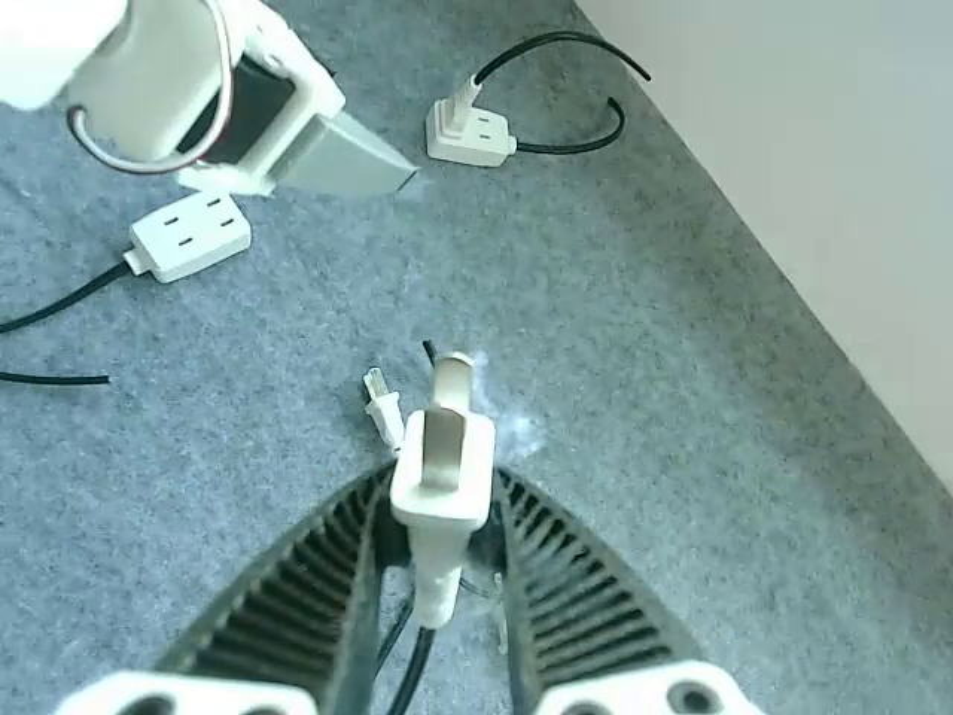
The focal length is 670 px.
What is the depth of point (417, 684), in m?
0.324
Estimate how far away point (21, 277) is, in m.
0.302
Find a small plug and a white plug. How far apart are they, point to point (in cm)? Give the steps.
Small plug: pixel (381, 408), depth ≈ 33.6 cm
White plug: pixel (200, 230), depth ≈ 32.6 cm
Gap in the image plane ≈ 12.2 cm
Depth gap = 33.6 - 32.6 = 1.0 cm
Straight-line distance = √(gap in the image plane² + depth gap²) = √(12.2² + 1.0²) = 12.2 cm
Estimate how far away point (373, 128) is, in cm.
39.5
